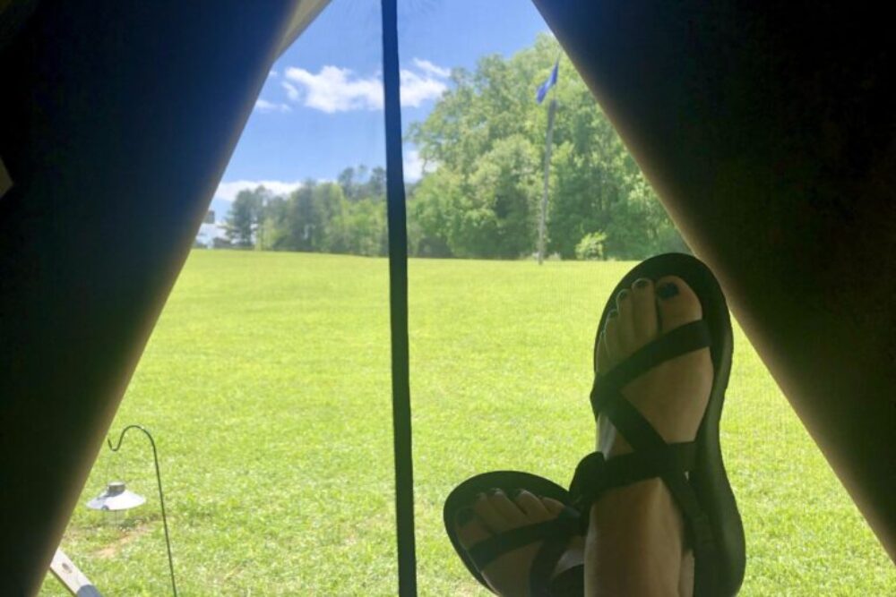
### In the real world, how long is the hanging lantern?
0.18 m.

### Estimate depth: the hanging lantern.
2.74 m.

